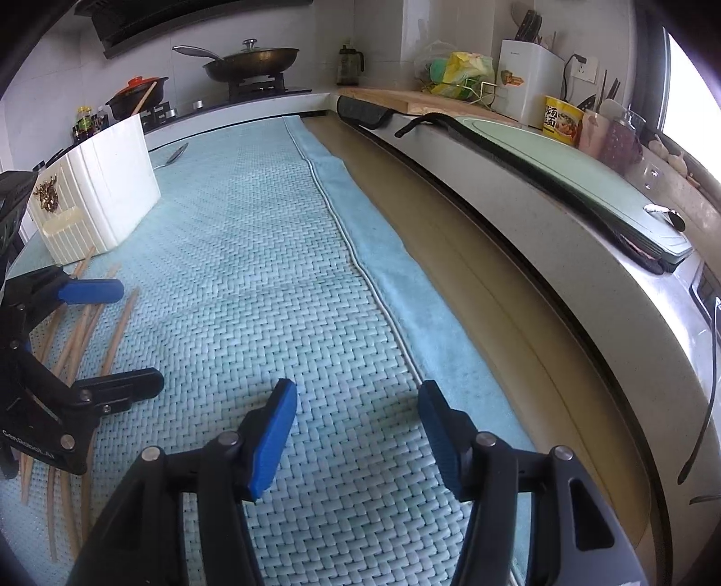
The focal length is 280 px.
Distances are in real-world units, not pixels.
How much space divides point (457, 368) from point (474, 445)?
67 millimetres

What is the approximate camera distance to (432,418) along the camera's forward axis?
96mm

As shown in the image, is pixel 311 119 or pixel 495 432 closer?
pixel 495 432

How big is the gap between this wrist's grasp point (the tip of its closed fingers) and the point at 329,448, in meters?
0.033

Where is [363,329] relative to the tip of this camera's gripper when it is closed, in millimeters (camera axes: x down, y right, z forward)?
(-27, 3, 21)

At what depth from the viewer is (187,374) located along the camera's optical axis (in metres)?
0.127

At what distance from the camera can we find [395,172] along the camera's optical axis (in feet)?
0.991

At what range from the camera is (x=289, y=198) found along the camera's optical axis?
0.252 metres

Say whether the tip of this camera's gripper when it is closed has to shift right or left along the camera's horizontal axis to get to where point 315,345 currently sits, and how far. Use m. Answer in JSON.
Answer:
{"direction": "left", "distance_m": 0.022}

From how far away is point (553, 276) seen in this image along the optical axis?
5.77 inches

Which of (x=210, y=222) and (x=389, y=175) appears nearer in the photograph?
(x=210, y=222)

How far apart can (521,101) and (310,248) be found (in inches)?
27.68

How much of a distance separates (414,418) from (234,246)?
0.177m

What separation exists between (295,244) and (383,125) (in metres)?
0.256

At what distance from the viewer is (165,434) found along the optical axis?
0.104 meters

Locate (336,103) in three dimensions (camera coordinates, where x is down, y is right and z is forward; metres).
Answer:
(-0.474, -0.046, 0.499)

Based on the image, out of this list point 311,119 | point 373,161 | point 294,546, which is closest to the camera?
point 294,546

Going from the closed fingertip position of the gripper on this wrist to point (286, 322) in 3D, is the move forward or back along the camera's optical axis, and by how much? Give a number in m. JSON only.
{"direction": "forward", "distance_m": 0.022}

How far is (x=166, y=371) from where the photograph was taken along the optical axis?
0.417 feet

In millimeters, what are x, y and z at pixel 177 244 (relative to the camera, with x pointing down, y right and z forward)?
(-61, -160, 206)

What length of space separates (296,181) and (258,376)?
227 millimetres

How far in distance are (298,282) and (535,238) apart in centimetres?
16.3

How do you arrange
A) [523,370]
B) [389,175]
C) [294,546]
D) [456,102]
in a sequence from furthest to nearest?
[456,102], [389,175], [523,370], [294,546]

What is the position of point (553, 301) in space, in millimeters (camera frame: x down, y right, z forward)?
(-7, 147, 169)

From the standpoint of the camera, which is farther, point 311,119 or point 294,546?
point 311,119

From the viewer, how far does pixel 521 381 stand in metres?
0.130

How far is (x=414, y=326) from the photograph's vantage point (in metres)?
0.152
